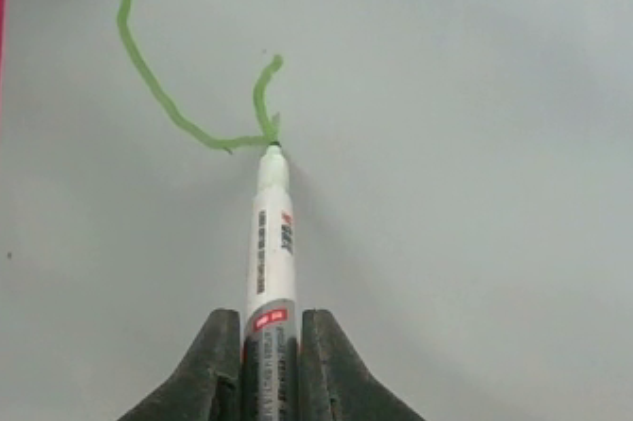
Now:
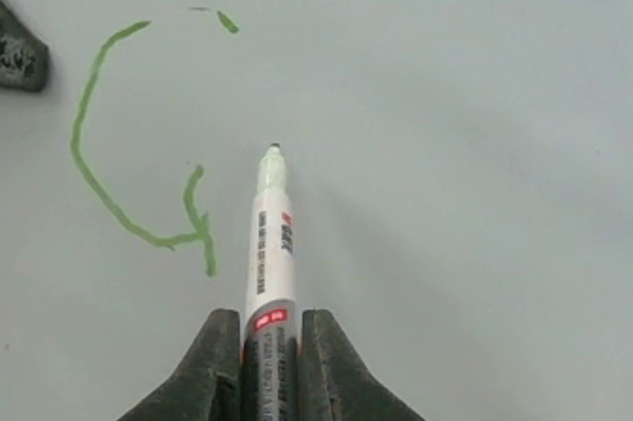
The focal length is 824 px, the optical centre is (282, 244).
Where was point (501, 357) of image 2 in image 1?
[584, 294]
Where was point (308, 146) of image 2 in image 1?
[414, 43]
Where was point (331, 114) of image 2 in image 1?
[448, 6]
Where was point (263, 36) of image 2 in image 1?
out of view
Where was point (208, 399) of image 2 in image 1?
on the gripper
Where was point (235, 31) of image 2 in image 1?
out of view
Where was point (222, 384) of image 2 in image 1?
on the gripper
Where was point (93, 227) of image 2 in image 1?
[135, 120]
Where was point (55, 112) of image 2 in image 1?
out of view
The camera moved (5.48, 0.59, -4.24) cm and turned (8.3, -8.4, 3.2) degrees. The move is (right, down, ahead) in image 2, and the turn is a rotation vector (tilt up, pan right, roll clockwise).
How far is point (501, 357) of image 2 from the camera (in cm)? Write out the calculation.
Match in image 1: (584, 294)
Lens distortion: small
Corrected for the turn = (584, 294) rotated by (-8.3, 8.4, -3.2) degrees = (744, 401)
Shift in x = 744 - 501 = 243 px
Pixels from centre = 744 - 282 = 462 px
Depth = (focal length × move right - pixels from centre × move ahead) / shift = (824 × 5.48 - 462 × (-4.24)) / 243 = (4515.52 - (-1958.88)) / 243 = 6474.4 / 243 = 26.6 cm
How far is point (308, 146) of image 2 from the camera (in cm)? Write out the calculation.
Match in image 1: (414, 43)
Lens distortion: small
Corrected for the turn = (414, 43) rotated by (-8.3, 8.4, -3.2) degrees = (528, 151)
Shift in x = 528 - 308 = 220 px
Pixels from centre = 528 - 282 = 246 px
Depth = (focal length × move right - pixels from centre × move ahead) / shift = (824 × 5.48 - 246 × (-4.24)) / 220 = (4515.52 - (-1043.04)) / 220 = 5558.56 / 220 = 25.3 cm
